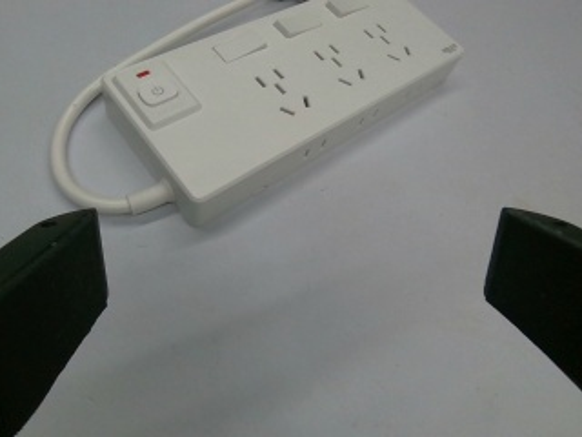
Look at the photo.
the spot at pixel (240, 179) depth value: 18.1 cm
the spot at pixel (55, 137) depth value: 18.8 cm
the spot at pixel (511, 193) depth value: 24.8 cm
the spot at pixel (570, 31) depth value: 35.5 cm
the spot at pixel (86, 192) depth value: 17.6 cm
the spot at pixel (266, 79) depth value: 21.1 cm
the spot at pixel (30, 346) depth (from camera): 6.4 cm
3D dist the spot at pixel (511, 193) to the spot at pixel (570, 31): 21.2 cm
